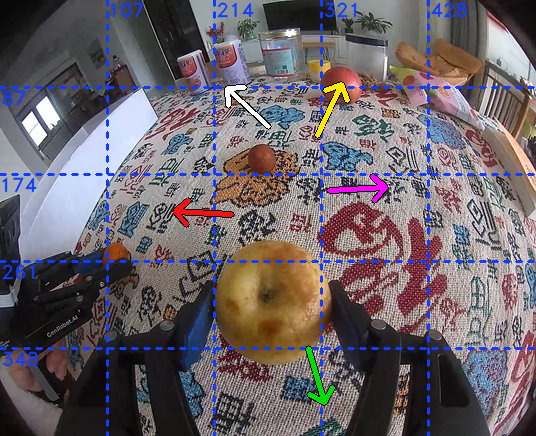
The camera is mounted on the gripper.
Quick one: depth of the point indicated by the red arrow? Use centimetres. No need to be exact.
21 cm
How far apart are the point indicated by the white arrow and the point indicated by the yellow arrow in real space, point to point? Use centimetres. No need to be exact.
29 cm
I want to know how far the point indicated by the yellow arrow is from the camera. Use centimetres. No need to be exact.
24 cm
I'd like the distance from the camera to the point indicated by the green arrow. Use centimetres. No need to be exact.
10 cm
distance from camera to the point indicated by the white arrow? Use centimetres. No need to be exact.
40 cm
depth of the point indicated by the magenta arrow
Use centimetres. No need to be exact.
18 cm
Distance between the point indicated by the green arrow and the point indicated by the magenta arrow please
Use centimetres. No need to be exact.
19 cm
